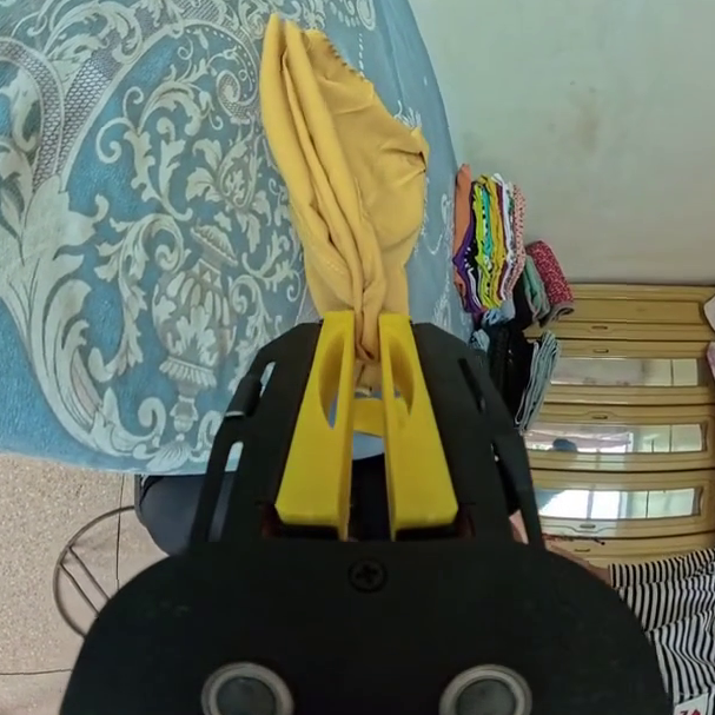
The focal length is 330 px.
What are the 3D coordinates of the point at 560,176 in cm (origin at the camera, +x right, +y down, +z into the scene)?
(108.9, -94.8, 139.3)

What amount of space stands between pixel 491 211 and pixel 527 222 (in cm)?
70.5

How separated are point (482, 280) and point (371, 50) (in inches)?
44.38

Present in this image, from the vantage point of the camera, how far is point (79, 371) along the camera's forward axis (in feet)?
0.58

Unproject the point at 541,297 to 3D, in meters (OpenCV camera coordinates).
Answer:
(1.153, -0.359, 1.857)

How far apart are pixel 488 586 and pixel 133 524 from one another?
4.204ft

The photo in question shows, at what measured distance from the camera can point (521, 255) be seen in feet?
4.28

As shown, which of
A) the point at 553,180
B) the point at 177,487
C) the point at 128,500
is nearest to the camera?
the point at 177,487

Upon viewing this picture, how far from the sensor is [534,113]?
1068 millimetres

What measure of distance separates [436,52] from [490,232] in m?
0.81

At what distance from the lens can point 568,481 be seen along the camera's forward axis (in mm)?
2164

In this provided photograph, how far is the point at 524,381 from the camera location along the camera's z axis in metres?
1.71

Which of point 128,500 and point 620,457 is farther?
point 620,457

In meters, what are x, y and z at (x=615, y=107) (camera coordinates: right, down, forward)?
(1.113, -1.039, 0.879)

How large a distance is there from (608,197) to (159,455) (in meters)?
2.23

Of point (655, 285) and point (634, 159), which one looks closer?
point (634, 159)

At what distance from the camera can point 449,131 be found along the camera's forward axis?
4.193 ft

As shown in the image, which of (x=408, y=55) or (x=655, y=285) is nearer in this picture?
(x=408, y=55)

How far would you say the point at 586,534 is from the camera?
196.3 cm

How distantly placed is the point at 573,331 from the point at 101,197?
2.89m

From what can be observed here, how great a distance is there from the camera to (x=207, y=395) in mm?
294

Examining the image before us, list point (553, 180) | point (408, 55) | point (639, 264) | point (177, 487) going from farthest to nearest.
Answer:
point (639, 264)
point (553, 180)
point (408, 55)
point (177, 487)

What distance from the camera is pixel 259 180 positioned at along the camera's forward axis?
13.18 inches
